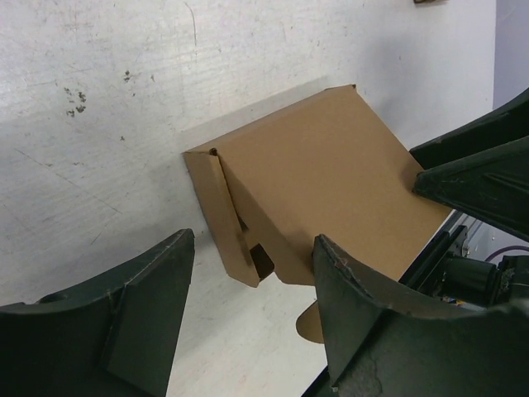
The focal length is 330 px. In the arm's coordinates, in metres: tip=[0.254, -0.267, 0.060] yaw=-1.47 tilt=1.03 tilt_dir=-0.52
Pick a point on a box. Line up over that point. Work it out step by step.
Box: at (318, 167)
Going straight down, the gripper lands at: (197, 225)
Gap right in the image ≈ 0.047 m
Gap up in the image ≈ 0.032 m
Image right, in the arm's axes = (cos(yaw), sin(yaw)) = (cos(-1.47), sin(-1.47)) = (0.101, -0.995)
Image up, in the arm's axes = (-sin(yaw), cos(yaw)) = (0.995, 0.101)
Move = gap right × image right + gap up × image up = 0.047 × (0.101, -0.995) + 0.032 × (0.995, 0.101) = (0.037, -0.044) m
Goal = tip + move = (0.254, -0.267) + (0.037, -0.044) = (0.291, -0.311) m
Distance to move = √(0.037² + (-0.044)²) = 0.057 m
Already lined up (within 0.02 m)? 0.057 ≥ 0.02, so no
